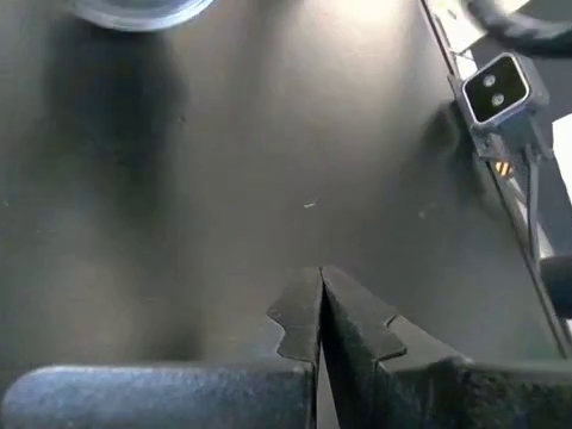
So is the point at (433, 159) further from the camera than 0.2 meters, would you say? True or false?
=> true
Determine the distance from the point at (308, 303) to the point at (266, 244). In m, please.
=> about 0.105 meters
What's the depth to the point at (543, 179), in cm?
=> about 162.7 centimeters
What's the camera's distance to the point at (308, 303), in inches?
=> about 3.1 inches
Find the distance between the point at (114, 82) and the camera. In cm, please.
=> about 18.1 centimeters
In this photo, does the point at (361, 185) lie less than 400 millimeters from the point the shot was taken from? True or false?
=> true
